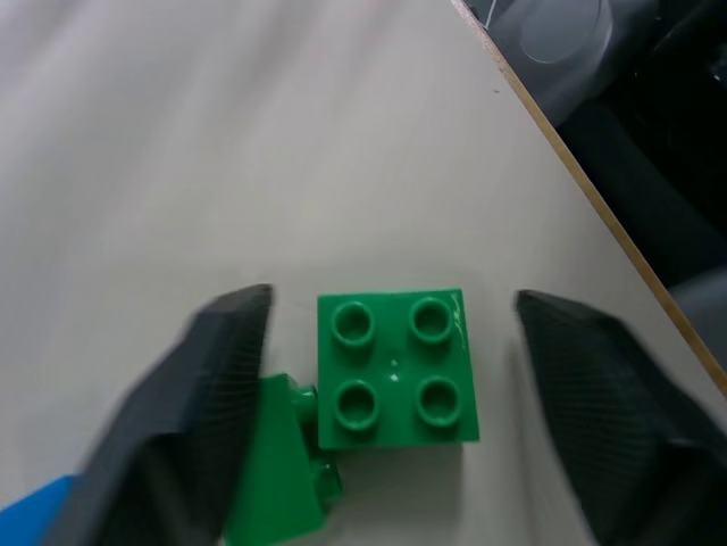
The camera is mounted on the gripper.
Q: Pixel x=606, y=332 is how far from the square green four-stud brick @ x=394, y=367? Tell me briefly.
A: My estimate is 38 mm.
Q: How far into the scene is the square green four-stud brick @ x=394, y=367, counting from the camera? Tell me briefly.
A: 88 mm or so.
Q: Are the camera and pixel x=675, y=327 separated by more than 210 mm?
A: No.
